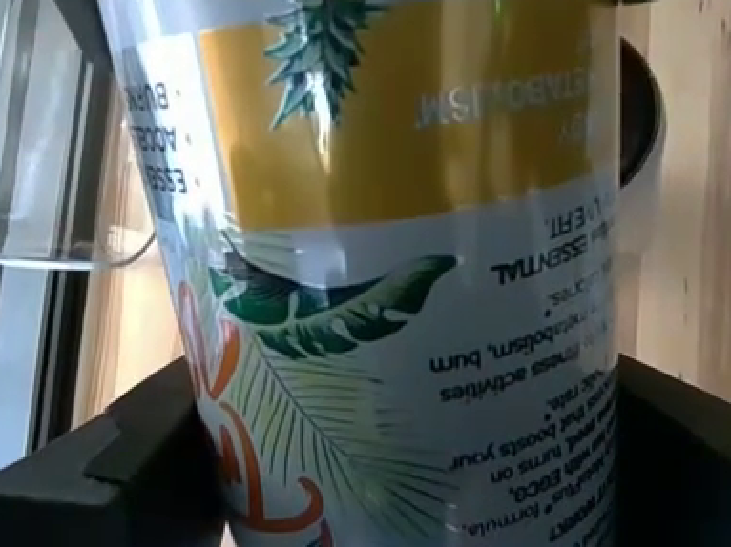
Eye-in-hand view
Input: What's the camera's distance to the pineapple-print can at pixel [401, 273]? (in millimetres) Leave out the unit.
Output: 61
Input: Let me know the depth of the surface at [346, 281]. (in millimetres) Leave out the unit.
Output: 61
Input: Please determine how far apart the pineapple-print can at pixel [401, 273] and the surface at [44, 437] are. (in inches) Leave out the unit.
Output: 17.5
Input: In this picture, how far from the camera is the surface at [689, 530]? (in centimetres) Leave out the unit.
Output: 7.3
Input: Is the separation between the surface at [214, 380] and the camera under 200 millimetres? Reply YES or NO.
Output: YES
